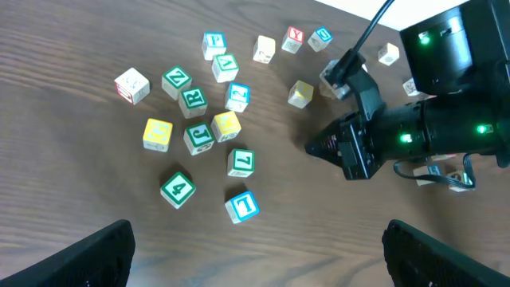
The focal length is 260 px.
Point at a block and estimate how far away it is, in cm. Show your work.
Location: (131, 83)
Edges: (122, 96), (142, 75)
Span in the image = sqrt((142 - 122)^2 + (96 - 75)^2) = 29 px
Actual span ≈ 3.9 cm
Depth = focal length * actual span / span in the image = 260 * 3.9 / 29 = 35.0 cm
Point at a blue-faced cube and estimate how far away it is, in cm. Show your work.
Location: (237, 92)
Edges: (226, 95), (249, 100)
Span in the image = sqrt((249 - 226)^2 + (100 - 95)^2) = 24 px
Actual span ≈ 3.4 cm
Depth = focal length * actual span / span in the image = 260 * 3.4 / 24 = 36.8 cm
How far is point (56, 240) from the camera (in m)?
0.28
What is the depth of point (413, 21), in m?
0.62
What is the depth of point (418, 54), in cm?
21.7
